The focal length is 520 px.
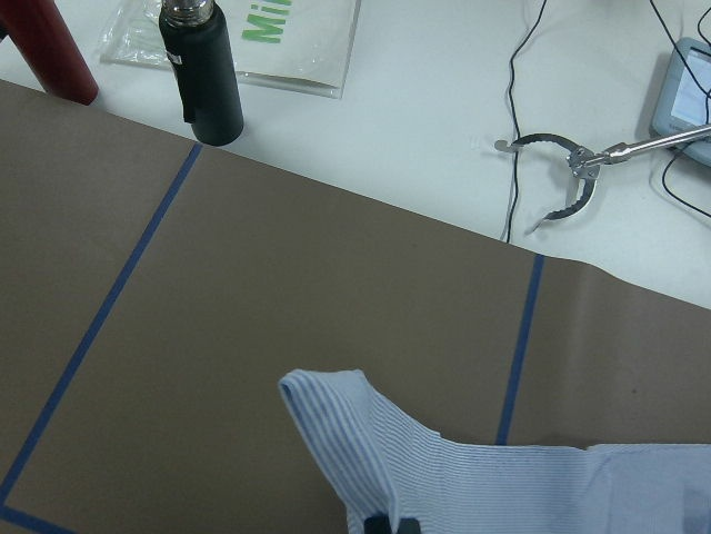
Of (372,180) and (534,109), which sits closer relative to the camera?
(372,180)

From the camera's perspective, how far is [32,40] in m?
0.608

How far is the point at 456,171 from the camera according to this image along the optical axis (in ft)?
2.387

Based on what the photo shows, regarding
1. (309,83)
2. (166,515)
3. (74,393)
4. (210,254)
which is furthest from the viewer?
(309,83)

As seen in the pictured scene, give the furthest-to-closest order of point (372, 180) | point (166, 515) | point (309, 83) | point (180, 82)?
point (309, 83)
point (372, 180)
point (180, 82)
point (166, 515)

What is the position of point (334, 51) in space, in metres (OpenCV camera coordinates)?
(-0.032, -0.332, 0.787)

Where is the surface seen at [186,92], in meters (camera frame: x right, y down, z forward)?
(-0.202, -0.210, 0.613)

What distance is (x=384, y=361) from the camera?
1.662 ft

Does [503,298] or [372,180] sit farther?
[372,180]

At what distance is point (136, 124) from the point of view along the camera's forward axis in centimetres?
58.8

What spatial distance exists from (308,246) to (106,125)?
273 millimetres

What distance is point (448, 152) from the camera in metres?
0.739

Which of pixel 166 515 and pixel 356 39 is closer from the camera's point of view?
pixel 166 515

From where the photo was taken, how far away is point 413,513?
0.436m

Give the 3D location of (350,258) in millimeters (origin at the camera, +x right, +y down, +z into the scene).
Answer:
(-6, -12, 546)

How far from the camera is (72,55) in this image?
654 millimetres

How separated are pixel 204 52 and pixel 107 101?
23.6 centimetres

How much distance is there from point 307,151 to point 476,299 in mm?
328

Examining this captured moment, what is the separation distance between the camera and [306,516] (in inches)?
17.55

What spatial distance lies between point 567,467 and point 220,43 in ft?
1.849

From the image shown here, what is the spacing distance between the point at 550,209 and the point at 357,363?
15.14 inches

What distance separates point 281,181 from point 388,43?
1.217 ft

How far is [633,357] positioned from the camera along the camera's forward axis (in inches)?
20.86
